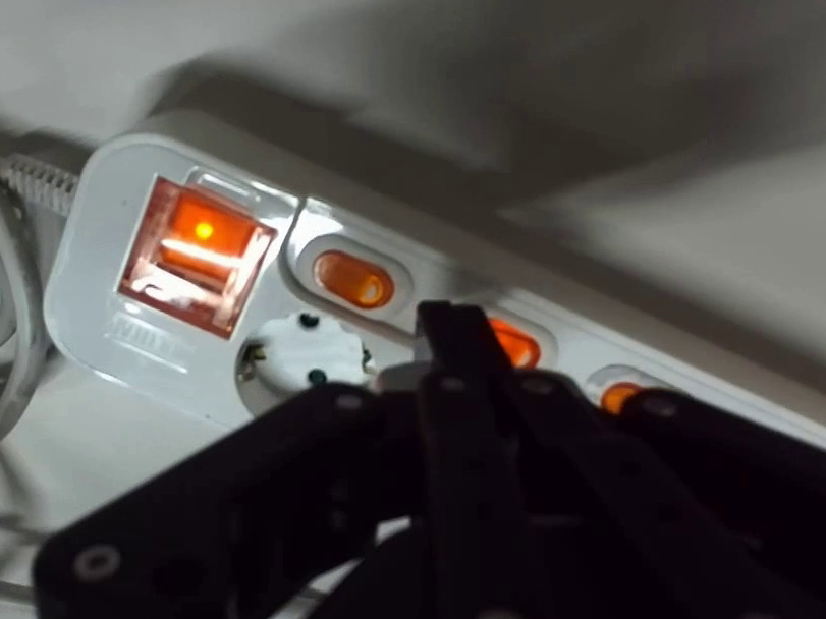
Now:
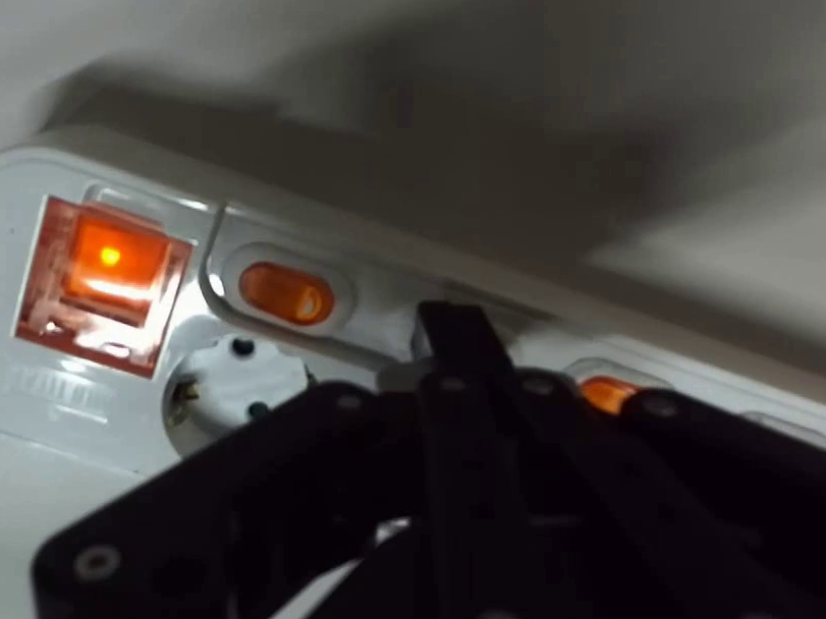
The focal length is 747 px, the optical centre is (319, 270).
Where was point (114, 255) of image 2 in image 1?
[207, 230]
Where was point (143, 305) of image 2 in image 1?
[227, 276]
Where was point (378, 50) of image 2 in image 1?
[457, 66]
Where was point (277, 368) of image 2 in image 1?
[337, 341]
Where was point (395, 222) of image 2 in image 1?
[455, 221]
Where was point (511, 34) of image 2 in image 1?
[582, 62]
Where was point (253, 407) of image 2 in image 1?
[312, 373]
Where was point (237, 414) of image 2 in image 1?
[298, 378]
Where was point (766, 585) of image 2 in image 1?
on the gripper
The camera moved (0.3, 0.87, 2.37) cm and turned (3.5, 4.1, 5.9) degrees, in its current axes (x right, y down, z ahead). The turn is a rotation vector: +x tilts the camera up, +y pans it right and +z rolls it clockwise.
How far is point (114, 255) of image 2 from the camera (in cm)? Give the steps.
Same point in image 1: (207, 230)
Lens distortion: small
Without the rotation = (207, 230) rotated by (-3.5, -4.1, -5.9) degrees = (151, 290)
Disparity in x = 151 - 114 = 37 px
Pixels from centre = 151 - 319 = -168 px
Depth = (focal length · move right - pixels from centre · move ahead) / disparity = (747 · 0.3 - (-168) · 2.37) / 37 = (224.1 - (-398.16)) / 37 = 622.26 / 37 = 16.8 cm
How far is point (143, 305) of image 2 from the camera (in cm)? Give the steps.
Same point in image 1: (227, 276)
Lens distortion: small
Without the rotation = (227, 276) rotated by (-3.5, -4.1, -5.9) degrees = (175, 334)
Disparity in x = 175 - 143 = 32 px
Pixels from centre = 175 - 319 = -144 px
Depth = (focal length · move right - pixels from centre · move ahead) / disparity = (747 · 0.3 - (-144) · 2.37) / 32 = (224.1 - (-341.28)) / 32 = 565.38 / 32 = 17.7 cm
